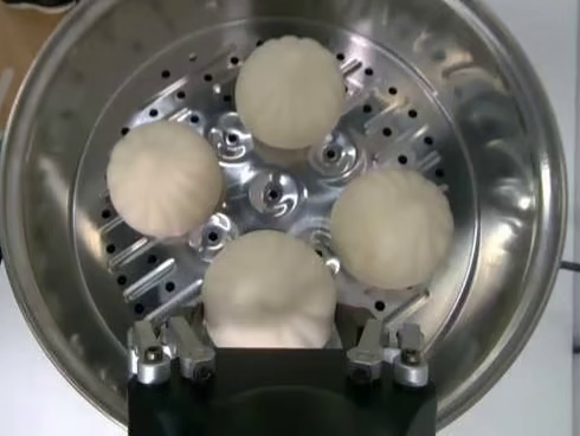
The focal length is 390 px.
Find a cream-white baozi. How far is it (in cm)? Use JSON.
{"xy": [163, 168], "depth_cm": 22.7}
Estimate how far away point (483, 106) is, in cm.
23.5
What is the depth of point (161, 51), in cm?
29.9
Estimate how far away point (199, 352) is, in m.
0.150
